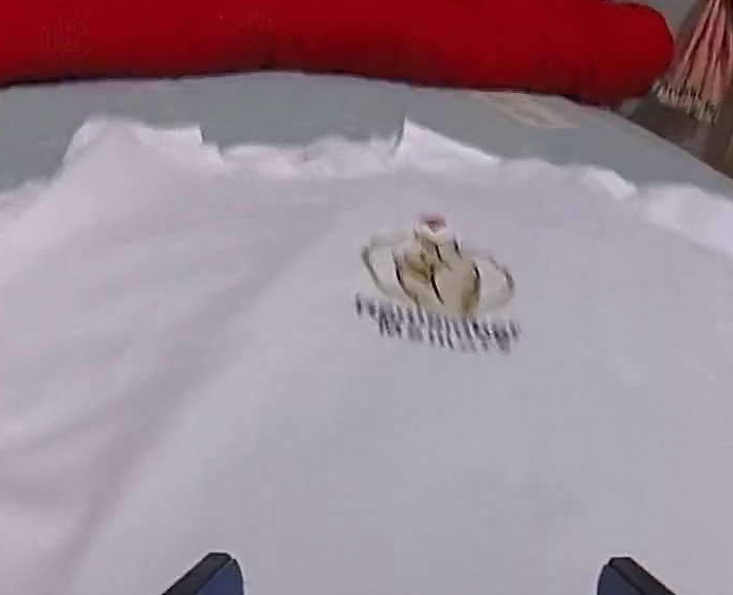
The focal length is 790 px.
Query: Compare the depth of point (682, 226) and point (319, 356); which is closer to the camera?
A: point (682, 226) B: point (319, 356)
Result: B
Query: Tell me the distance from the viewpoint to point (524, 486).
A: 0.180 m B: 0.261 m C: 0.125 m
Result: B
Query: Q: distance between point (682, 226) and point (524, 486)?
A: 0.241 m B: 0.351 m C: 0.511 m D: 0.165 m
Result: B
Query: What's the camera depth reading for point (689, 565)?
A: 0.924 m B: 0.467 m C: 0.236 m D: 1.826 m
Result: C
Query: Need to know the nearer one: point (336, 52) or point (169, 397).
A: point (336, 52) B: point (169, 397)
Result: B
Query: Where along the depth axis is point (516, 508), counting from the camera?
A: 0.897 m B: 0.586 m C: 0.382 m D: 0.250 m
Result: D
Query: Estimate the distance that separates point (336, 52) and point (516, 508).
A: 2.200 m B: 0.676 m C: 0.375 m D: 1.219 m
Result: B
